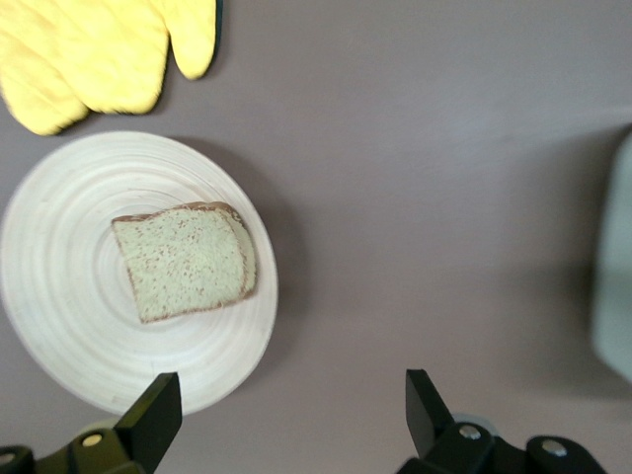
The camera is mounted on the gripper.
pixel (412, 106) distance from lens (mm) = 374
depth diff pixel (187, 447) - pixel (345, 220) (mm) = 66
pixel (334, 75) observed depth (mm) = 376
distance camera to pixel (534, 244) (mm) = 382
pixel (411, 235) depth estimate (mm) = 395
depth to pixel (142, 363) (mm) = 429
